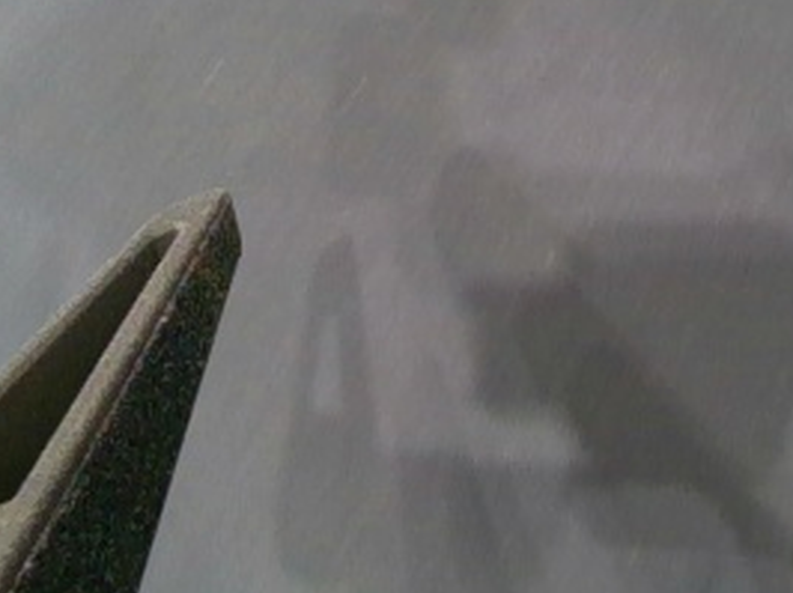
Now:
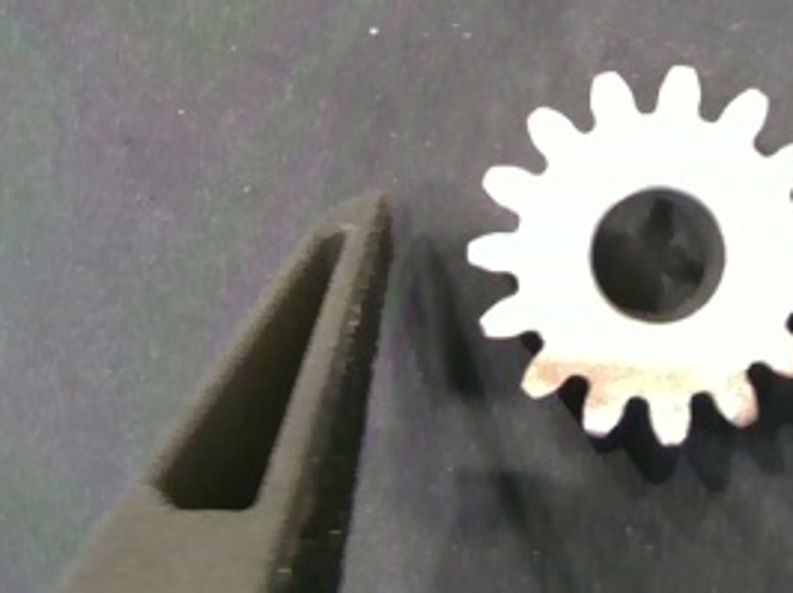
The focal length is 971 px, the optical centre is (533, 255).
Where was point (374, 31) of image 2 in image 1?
out of view
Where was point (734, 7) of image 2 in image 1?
out of view
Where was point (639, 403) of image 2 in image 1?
out of view
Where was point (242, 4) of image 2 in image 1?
out of view
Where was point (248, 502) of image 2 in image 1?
on the gripper
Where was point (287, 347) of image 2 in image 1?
on the gripper
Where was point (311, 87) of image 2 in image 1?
out of view
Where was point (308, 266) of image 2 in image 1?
on the gripper
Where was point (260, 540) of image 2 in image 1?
on the gripper
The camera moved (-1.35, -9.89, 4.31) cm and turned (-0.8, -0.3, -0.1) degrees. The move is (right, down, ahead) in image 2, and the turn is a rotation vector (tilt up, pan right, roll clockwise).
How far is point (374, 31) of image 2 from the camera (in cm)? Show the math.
Same point in image 1: out of view, so can't triangulate
Depth ≈ 13.6 cm
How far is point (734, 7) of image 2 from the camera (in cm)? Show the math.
Same point in image 1: out of view, so can't triangulate
Depth ≈ 13.4 cm
